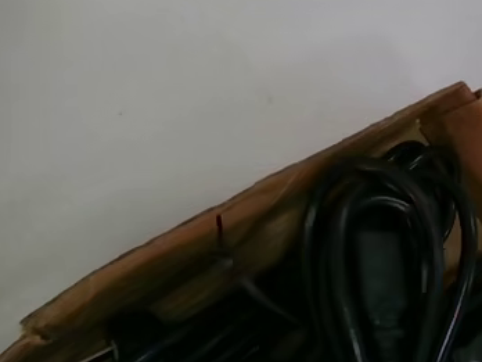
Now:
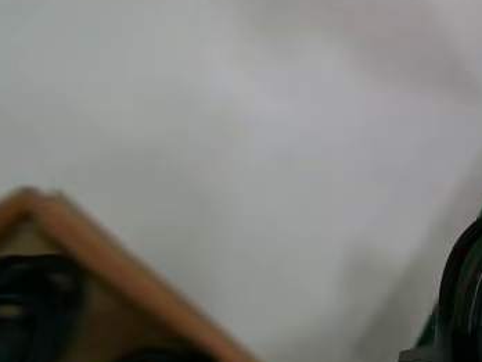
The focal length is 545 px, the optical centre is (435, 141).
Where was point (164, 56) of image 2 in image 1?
out of view
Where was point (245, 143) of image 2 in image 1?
out of view
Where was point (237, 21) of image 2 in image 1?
out of view
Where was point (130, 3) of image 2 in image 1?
out of view
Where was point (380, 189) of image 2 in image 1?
out of view
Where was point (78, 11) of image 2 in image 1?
out of view
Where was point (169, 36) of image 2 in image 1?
out of view
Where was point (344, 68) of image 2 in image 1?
out of view
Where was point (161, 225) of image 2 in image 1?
out of view
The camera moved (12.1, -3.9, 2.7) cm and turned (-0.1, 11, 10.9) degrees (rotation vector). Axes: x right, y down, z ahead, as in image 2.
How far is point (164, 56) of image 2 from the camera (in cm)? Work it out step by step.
Match in image 1: out of view, so can't triangulate
Estimated depth ≈ 31.8 cm
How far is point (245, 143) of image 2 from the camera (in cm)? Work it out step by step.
Match in image 1: out of view, so can't triangulate
Estimated depth ≈ 33.2 cm
